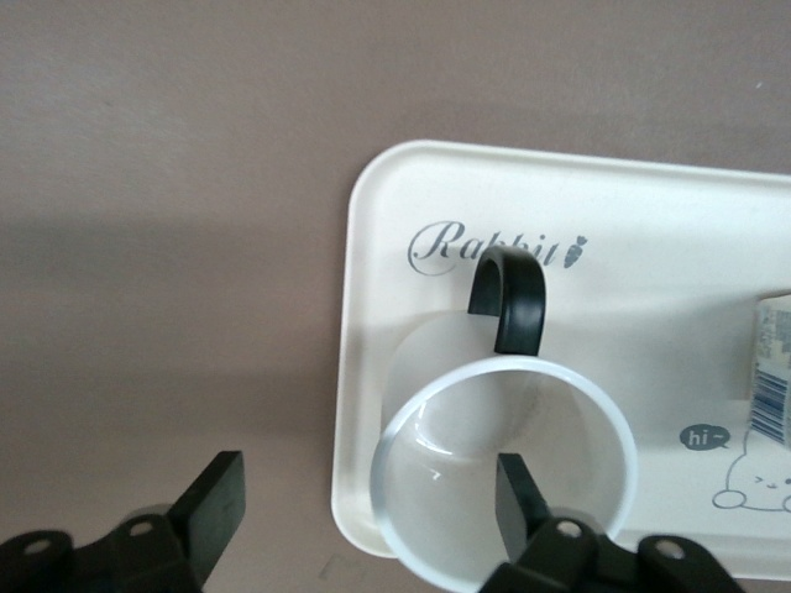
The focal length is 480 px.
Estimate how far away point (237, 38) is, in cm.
21.3
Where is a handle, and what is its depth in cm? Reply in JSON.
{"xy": [509, 290], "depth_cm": 16.2}
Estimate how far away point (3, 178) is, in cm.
22.4
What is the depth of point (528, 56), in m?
0.217
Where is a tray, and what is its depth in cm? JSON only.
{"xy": [660, 256], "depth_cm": 23.6}
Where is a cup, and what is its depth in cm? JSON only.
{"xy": [471, 394], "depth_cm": 24.9}
